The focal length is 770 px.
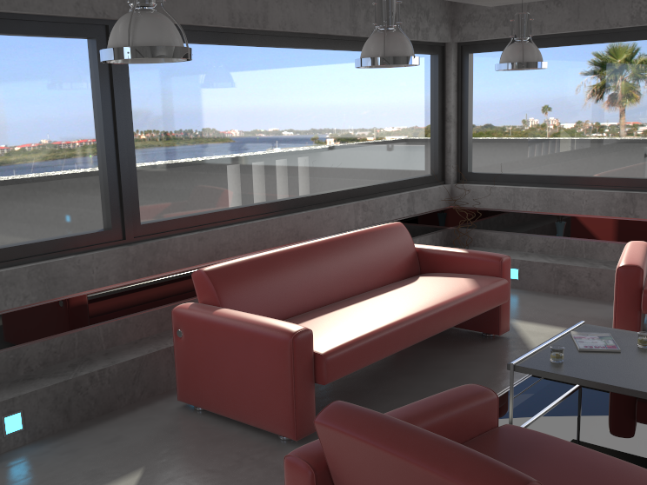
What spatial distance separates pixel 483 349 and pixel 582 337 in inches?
49.6

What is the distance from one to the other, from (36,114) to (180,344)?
169cm

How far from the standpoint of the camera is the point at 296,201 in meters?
6.66

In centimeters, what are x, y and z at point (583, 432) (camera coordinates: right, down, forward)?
(147, 108, 439)

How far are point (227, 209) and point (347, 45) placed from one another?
6.71 feet

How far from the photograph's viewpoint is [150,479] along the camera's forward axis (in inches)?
155

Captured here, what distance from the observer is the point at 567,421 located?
4.53 meters

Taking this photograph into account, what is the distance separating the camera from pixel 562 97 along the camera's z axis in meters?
7.73

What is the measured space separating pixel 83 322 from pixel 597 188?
16.6 feet

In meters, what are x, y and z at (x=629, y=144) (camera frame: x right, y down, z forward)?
(2.89, -0.92, 7.40)

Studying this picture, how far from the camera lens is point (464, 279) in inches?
233

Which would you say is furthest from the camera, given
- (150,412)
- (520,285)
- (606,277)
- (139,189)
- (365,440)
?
(520,285)

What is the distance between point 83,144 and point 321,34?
2.53 meters

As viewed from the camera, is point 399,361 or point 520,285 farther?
point 520,285

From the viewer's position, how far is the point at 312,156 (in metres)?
6.85

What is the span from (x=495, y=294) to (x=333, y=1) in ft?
9.40

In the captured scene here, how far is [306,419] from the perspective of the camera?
4.29 m

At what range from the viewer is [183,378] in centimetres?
480

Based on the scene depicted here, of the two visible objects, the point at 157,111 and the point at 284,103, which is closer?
the point at 157,111

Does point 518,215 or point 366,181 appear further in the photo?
point 518,215

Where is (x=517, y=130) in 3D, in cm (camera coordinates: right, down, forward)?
(201, -116, 808)

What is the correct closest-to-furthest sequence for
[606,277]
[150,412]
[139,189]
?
[150,412], [139,189], [606,277]

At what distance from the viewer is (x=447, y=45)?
324 inches
